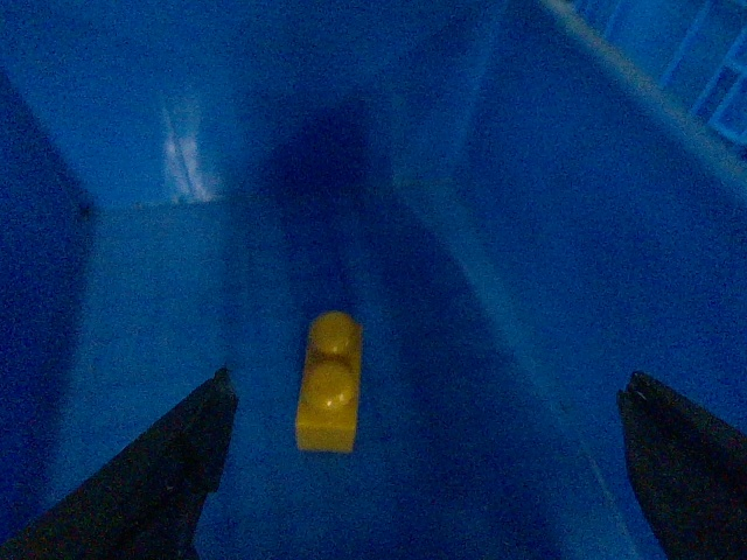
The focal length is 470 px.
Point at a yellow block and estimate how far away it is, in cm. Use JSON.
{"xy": [330, 385], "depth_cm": 23.5}
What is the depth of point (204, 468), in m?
0.09
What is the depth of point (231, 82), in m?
0.32
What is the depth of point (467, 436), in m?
0.28
